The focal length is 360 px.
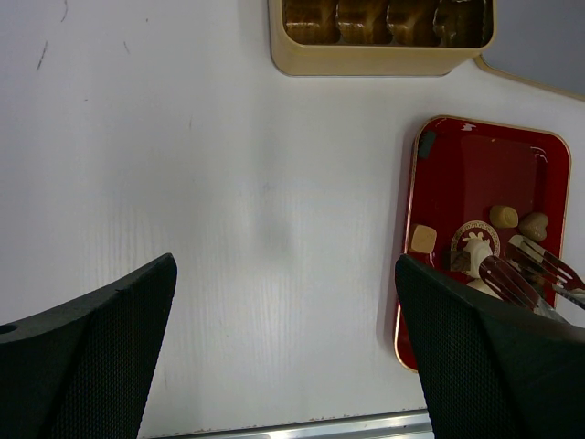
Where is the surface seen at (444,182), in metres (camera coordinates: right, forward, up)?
(0.146, 0.346, 0.038)

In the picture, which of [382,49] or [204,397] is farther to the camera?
[204,397]

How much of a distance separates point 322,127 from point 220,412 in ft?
0.889

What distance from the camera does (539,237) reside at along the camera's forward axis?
1.162 feet

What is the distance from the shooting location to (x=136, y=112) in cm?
29.9

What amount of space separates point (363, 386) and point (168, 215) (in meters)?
0.239

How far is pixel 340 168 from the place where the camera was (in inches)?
12.98

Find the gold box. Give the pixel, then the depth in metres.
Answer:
(378, 32), 0.318 metres

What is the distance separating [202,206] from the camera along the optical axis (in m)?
0.309

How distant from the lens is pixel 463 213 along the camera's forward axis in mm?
350

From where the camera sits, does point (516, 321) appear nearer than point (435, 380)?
Yes

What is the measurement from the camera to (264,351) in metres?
0.322

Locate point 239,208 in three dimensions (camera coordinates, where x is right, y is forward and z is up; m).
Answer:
(-0.048, 0.315, 0.011)

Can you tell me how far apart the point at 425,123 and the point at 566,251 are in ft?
0.699

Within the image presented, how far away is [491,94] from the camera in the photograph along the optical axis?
0.354m

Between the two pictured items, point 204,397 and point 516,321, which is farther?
point 204,397

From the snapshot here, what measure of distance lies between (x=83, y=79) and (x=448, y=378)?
0.330 meters

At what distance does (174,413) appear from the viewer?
0.310 metres

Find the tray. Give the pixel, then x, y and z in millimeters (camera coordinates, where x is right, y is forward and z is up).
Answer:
(485, 156), at (191, 353, 64)
